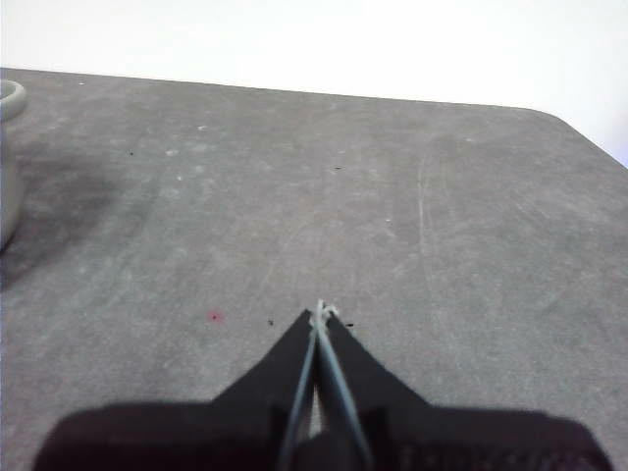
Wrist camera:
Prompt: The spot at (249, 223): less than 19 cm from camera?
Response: No.

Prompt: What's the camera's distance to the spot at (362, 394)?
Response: It's about 8 cm away.

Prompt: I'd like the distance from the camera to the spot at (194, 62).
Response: I'd estimate 69 cm.

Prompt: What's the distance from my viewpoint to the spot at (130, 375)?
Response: Around 25 cm.

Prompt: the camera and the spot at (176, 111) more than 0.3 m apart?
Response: Yes.

